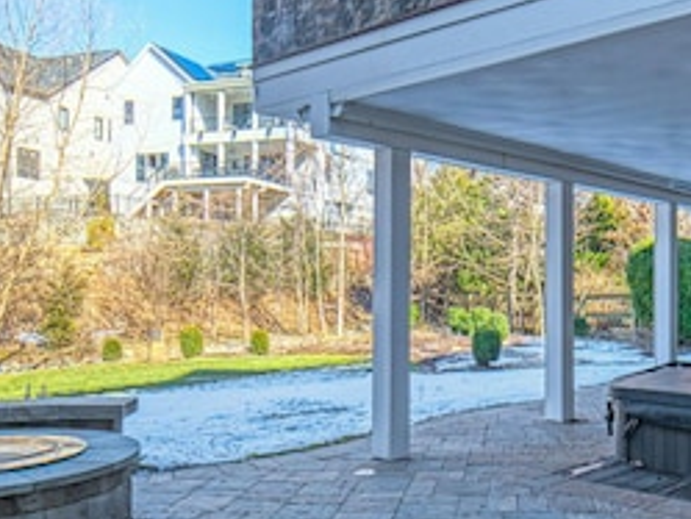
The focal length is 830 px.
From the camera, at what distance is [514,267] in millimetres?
15995

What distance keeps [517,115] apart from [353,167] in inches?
398

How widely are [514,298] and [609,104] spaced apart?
451 inches

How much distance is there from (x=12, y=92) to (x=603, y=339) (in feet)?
35.6

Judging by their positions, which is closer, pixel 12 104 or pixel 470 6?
pixel 470 6

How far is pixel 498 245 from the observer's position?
16.1m

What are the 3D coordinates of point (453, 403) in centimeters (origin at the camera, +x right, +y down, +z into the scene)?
(119, 155, 867)

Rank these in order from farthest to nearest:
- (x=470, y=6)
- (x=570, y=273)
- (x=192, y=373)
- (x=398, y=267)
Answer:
(x=192, y=373) → (x=570, y=273) → (x=398, y=267) → (x=470, y=6)

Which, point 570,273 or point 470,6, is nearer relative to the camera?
point 470,6

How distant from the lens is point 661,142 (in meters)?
6.28

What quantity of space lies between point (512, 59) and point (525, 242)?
40.1 ft

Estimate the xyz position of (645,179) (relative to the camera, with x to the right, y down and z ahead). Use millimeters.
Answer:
(3013, -800, 7987)

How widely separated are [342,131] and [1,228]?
6881 mm

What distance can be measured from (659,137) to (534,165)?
106 centimetres

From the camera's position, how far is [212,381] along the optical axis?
10.4 metres

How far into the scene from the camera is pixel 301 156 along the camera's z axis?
16.0 m

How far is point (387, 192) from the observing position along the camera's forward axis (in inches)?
231

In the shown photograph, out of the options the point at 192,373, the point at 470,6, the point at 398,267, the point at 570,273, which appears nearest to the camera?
the point at 470,6

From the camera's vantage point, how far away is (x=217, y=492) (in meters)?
5.14

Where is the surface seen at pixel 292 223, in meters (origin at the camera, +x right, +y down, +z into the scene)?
(-0.82, -0.60, 14.47)

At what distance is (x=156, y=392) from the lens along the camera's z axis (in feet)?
31.4

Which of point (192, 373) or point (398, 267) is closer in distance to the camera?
point (398, 267)

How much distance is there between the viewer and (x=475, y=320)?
13.0 meters
